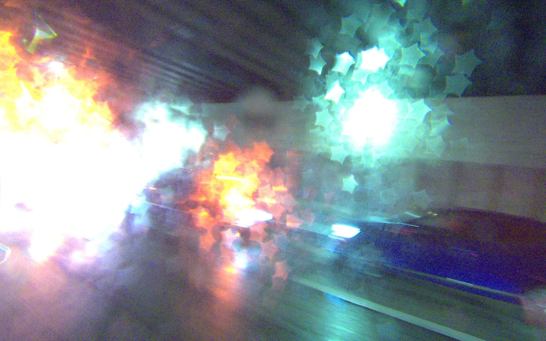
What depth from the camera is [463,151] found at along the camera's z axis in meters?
9.07

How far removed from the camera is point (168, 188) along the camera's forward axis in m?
7.35

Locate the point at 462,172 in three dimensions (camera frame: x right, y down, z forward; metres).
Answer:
(6.09, -0.17, 9.06)

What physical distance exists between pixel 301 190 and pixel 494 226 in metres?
8.29

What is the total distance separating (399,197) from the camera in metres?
10.0

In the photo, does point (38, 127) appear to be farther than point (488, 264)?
Yes

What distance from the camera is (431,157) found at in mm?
9569

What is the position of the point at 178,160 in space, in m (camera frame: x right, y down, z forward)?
(-5.70, -0.98, 16.75)

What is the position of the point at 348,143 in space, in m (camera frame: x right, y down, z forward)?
(2.95, -1.32, 11.20)

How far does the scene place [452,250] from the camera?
4.43 meters

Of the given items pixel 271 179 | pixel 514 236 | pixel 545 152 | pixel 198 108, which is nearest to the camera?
pixel 514 236

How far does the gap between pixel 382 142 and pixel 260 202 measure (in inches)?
234

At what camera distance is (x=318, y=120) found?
1194 cm

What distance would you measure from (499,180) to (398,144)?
313 centimetres

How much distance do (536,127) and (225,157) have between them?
12165 mm

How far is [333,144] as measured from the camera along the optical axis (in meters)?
11.5

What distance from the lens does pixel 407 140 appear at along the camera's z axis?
32.9 ft

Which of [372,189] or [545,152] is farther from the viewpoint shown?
[372,189]

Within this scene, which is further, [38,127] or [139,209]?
[38,127]

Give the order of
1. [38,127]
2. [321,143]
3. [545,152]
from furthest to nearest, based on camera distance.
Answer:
[38,127], [321,143], [545,152]

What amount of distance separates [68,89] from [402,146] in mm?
39198

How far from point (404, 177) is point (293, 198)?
4622 millimetres

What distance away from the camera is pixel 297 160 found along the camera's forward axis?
1241 centimetres
